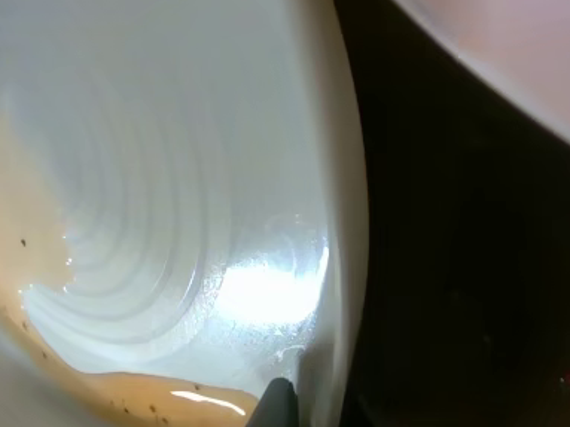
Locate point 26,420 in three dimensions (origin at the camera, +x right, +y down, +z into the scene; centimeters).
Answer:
(-7.9, 6.4, 15.0)

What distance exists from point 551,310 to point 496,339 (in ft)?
0.04

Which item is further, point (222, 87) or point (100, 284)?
point (100, 284)

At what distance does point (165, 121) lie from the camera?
9.9 centimetres

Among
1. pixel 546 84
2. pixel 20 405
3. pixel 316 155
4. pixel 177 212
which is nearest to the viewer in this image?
pixel 546 84

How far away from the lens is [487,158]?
0.07 m

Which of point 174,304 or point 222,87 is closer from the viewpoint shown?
point 222,87

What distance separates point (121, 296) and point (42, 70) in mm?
57

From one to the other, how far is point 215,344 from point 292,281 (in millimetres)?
30

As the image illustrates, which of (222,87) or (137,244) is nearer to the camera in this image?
(222,87)

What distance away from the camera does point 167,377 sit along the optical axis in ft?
0.41

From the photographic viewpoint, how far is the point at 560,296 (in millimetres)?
70

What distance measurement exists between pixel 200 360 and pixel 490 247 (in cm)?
7.4

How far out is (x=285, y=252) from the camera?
9.3 centimetres

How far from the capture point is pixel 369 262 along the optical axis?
0.08m

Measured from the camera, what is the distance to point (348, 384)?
87 mm

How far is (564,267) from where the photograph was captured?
0.07 meters

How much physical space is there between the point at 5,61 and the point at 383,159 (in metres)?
0.10

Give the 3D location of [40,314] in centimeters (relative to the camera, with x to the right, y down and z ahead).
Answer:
(-7.2, 3.0, 14.6)

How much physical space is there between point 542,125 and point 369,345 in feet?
0.16

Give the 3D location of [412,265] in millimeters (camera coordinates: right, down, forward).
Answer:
(22, 9, 81)

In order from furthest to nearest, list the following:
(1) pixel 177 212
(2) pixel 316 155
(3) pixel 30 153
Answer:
(3) pixel 30 153 > (1) pixel 177 212 > (2) pixel 316 155

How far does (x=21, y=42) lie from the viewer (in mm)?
115
